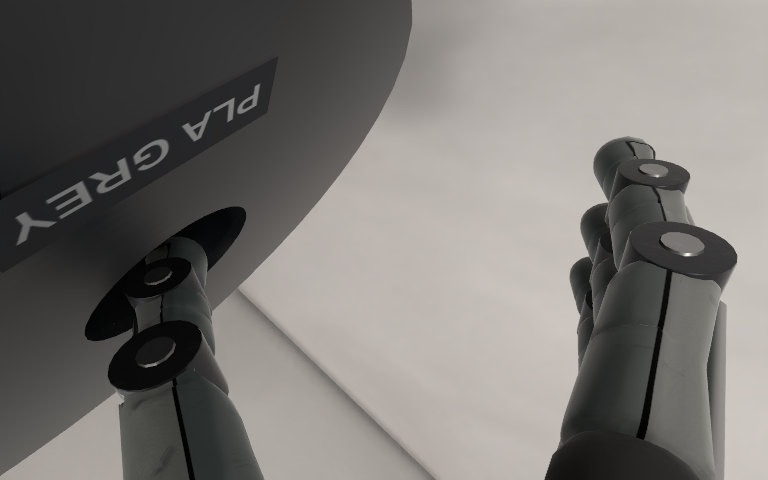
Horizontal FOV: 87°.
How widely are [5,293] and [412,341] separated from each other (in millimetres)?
554

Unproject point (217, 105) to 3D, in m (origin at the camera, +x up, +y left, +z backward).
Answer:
(0.023, 0.029, -0.070)

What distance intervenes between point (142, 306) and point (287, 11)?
0.246ft

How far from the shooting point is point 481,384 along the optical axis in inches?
21.71

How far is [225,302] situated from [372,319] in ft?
1.418

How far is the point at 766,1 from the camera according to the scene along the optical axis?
0.189 meters

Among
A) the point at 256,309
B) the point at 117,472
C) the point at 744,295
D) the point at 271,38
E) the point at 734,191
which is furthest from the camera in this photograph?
the point at 256,309

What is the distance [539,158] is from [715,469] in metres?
0.283

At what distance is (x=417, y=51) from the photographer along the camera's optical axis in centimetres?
30.7

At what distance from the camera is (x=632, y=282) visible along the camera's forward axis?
6.1cm

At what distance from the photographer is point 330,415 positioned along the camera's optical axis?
89.2 cm

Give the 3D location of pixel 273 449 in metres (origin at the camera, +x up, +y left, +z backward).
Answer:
(-0.422, 0.223, -0.821)

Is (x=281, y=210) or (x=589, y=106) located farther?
(x=589, y=106)

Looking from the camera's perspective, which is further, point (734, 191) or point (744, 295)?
point (744, 295)

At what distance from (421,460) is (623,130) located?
2.813ft

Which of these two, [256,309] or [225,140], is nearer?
[225,140]

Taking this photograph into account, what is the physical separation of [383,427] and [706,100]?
874 millimetres

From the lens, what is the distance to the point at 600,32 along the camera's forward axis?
0.233m

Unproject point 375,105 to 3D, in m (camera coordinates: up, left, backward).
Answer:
(0.051, 0.003, -0.155)

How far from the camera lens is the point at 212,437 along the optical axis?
66mm

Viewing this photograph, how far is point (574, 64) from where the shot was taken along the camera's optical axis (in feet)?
0.824

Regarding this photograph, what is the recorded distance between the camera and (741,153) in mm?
230

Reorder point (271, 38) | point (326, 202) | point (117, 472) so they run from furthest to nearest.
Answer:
point (117, 472) → point (326, 202) → point (271, 38)
